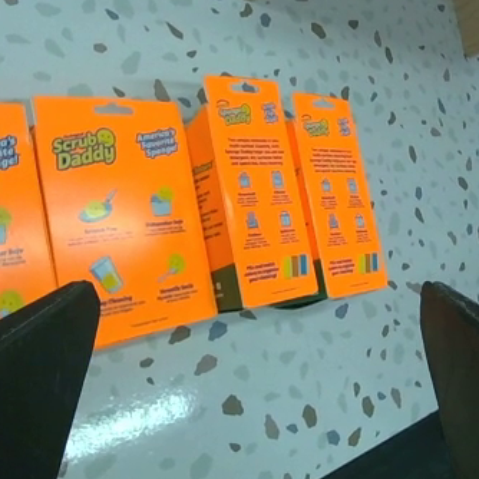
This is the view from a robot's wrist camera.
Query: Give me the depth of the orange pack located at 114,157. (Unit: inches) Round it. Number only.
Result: 14
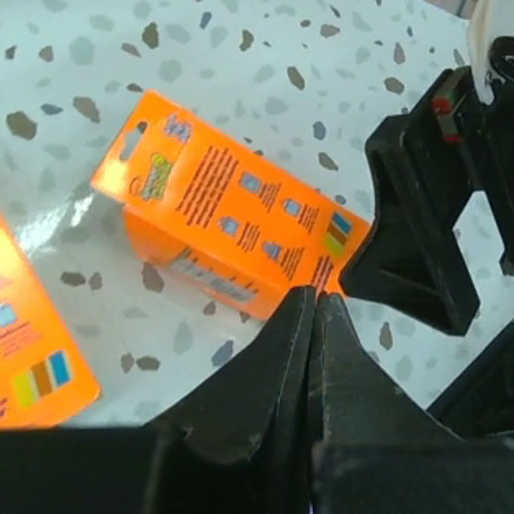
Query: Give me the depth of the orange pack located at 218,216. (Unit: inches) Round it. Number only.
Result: 14
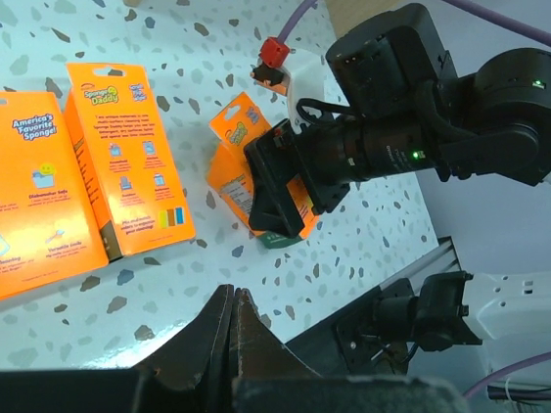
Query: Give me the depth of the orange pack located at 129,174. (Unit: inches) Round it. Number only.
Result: 12
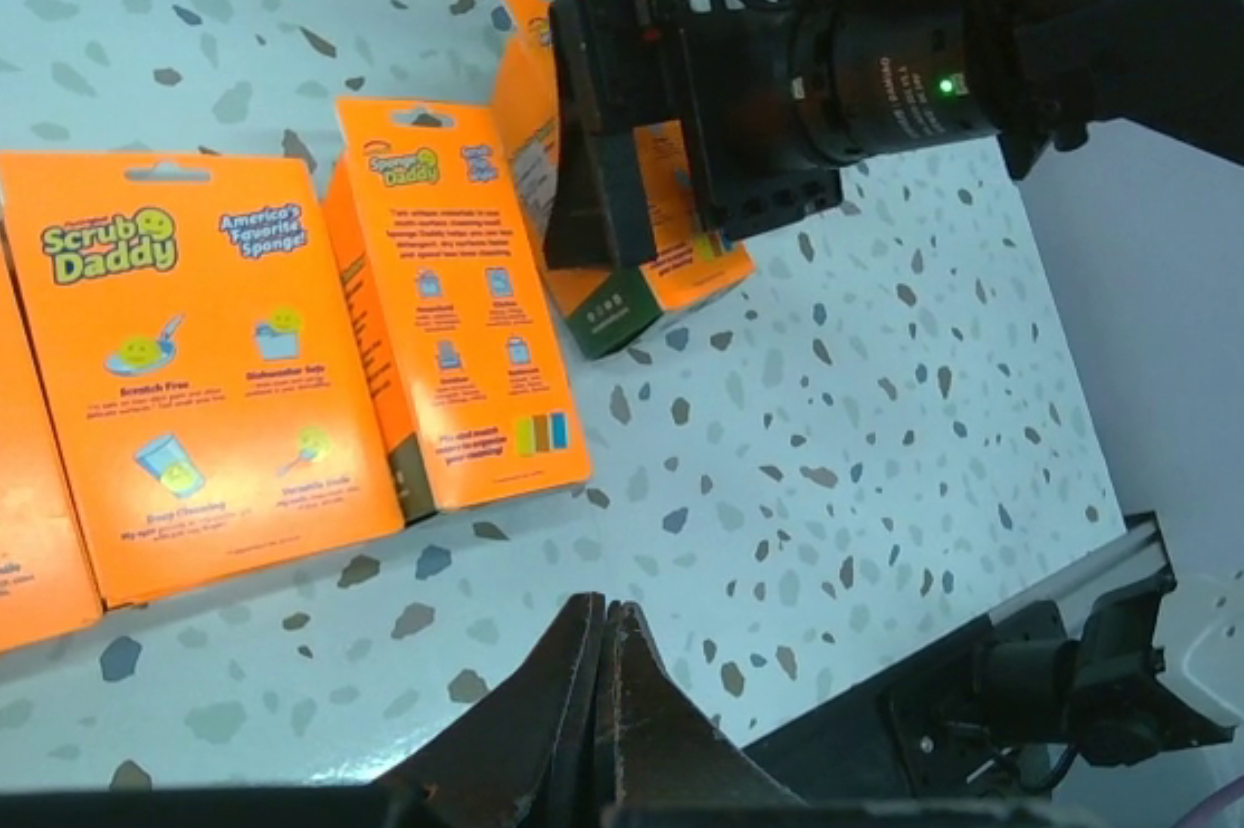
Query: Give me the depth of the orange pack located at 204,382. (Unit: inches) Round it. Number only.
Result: 12
